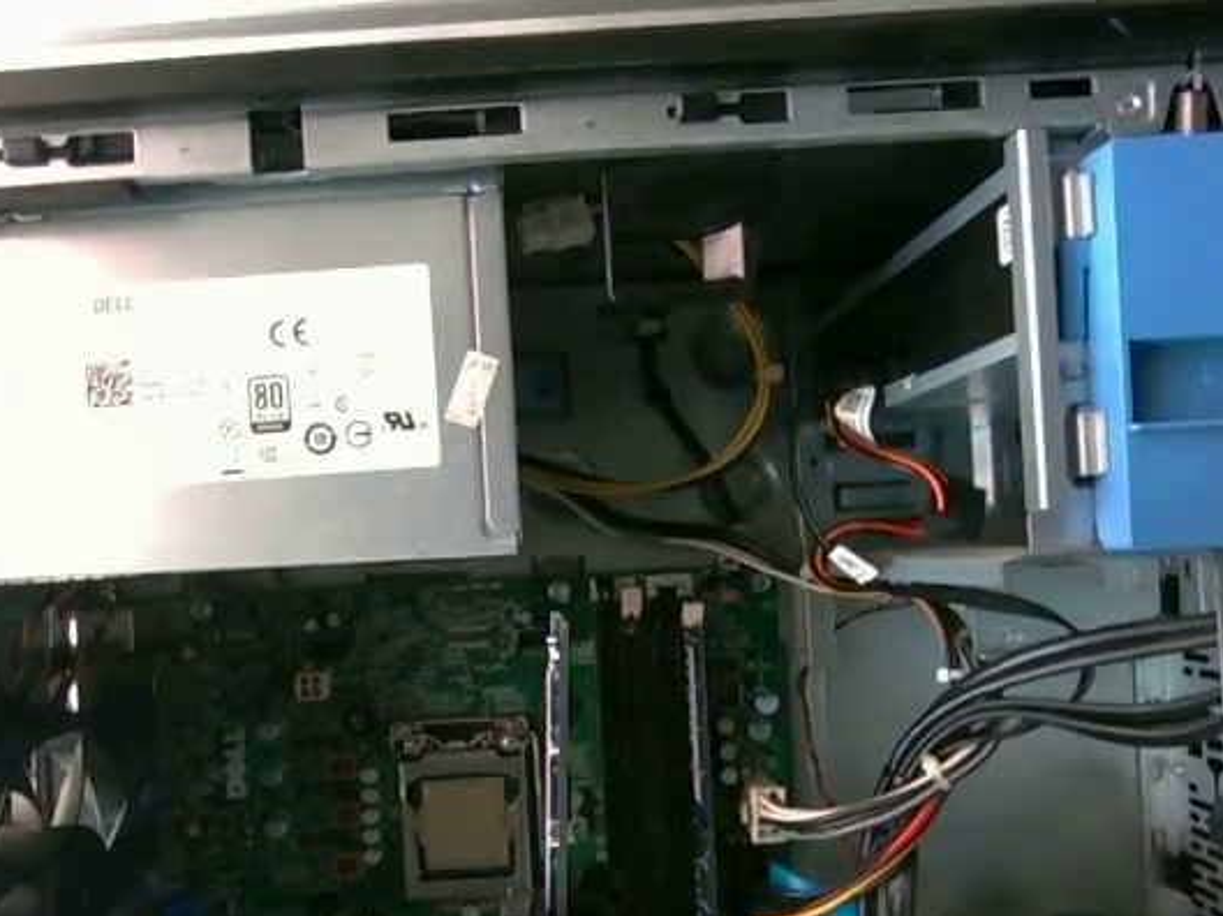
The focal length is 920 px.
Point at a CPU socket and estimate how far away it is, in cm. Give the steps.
Location: (465, 769)
Edges: (462, 719), (468, 897)
Size in the image = √((468 − 462)² + (897 − 719)²) = 178 px
True size ≈ 6.4 cm
Depth = focal length × true size ÷ size in the image = 920 × 6.4 ÷ 178 = 33.1 cm
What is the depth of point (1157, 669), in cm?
33.7
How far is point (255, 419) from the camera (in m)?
0.193
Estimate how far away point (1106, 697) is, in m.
0.343
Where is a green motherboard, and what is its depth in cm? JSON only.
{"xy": [297, 695], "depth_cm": 32.4}
